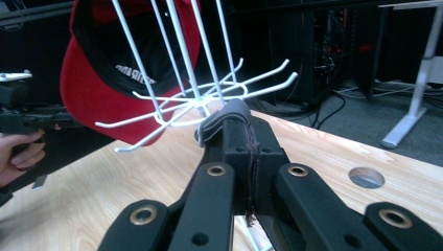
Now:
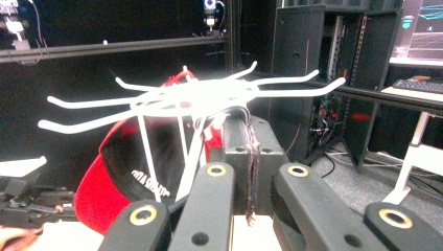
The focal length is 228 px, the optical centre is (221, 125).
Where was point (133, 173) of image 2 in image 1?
[117, 67]
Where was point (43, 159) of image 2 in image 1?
[27, 72]
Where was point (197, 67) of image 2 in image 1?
hidden
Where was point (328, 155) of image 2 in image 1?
[337, 92]
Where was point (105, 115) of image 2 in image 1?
hidden
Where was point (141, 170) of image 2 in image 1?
[125, 65]
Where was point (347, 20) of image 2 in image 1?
out of view
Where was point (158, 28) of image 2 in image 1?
out of view
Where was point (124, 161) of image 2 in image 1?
[105, 54]
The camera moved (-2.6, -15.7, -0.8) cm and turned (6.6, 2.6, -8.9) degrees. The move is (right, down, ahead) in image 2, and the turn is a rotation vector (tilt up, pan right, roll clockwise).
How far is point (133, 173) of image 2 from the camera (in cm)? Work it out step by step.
Match in image 1: (117, 67)
Lens distortion: small
With the camera's turn undone = (117, 67) rotated by (-6.6, -2.6, 8.9) degrees = (115, 77)
Parallax in y = 77 - 173 = -96 px
Pixels from centre = 77 - 125 = -48 px
Depth = (focal length * move down - pixels from centre * move ahead) / parallax = (228 * (-15.7) - (-48) * (-0.8)) / (-96) = (-3579.6 - 38.4) / (-96) = -3618 / (-96) = 37.7 cm
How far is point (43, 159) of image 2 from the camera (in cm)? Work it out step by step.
Match in image 1: (27, 72)
Lens distortion: small
With the camera's turn undone = (27, 72) rotated by (-6.6, -2.6, 8.9) degrees = (23, 67)
Parallax in y = 67 - 159 = -92 px
Pixels from centre = 67 - 125 = -58 px
Depth = (focal length * move down - pixels from centre * move ahead) / parallax = (228 * (-15.7) - (-58) * (-0.8)) / (-92) = (-3579.6 - 46.4) / (-92) = -3626 / (-92) = 39.4 cm
